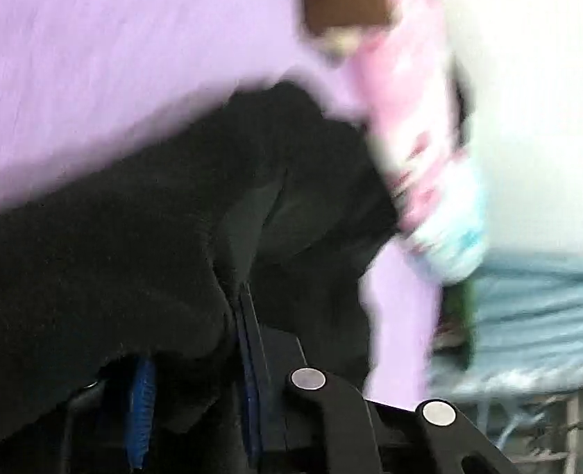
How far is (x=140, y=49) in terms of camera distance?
0.20 meters

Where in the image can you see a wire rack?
(570, 457)

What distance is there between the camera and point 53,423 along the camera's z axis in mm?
63

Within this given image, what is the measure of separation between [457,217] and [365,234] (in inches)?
33.40

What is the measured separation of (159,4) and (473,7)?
3.519 feet

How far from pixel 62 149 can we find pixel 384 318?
765mm

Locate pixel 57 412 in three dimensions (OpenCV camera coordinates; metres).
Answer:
(-0.041, 0.033, 0.065)

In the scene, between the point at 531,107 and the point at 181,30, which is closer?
the point at 181,30

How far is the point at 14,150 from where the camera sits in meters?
0.13

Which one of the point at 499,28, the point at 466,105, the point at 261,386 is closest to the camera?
the point at 261,386

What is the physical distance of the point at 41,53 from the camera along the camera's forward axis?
136mm

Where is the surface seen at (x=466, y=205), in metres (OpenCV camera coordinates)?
(0.500, -0.079, 1.139)

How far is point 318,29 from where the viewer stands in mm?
482

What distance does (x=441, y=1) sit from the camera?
0.97 m

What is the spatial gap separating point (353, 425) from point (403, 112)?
76.9 centimetres

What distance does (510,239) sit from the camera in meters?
1.68

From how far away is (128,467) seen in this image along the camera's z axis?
0.207 feet

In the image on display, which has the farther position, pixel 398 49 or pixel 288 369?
pixel 398 49
